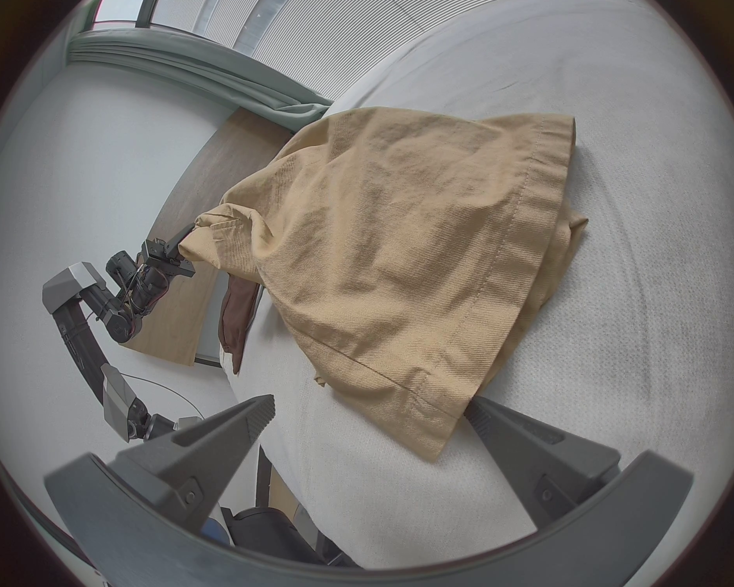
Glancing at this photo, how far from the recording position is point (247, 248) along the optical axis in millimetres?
202

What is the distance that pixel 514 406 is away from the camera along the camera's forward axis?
0.073m

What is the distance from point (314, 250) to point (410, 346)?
7.2 cm

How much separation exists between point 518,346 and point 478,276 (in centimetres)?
4.1

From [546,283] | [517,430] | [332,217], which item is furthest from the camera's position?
[332,217]

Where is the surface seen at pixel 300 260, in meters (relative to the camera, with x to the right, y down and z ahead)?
(-0.037, -0.018, 0.109)

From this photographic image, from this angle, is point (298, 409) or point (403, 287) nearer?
point (403, 287)

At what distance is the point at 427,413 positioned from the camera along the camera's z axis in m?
0.073

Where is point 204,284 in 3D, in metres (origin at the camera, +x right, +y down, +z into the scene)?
(-0.738, -0.042, 0.768)

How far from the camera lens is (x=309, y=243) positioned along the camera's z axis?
0.366 feet

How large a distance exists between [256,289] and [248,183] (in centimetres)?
30.0

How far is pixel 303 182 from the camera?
0.144m

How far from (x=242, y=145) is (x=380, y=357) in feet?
4.591

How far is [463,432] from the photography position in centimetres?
8.6

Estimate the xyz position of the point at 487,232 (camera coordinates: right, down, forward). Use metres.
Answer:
(0.052, -0.026, 0.078)

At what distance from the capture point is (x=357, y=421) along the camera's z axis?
0.139 meters

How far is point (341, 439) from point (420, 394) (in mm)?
112

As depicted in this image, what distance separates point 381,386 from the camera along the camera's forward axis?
0.084 meters

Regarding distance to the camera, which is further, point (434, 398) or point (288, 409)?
point (288, 409)

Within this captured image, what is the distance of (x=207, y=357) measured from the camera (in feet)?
2.523

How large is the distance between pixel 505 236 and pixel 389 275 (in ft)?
0.182

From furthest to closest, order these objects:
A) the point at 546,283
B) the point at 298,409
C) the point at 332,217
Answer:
the point at 298,409 > the point at 332,217 > the point at 546,283
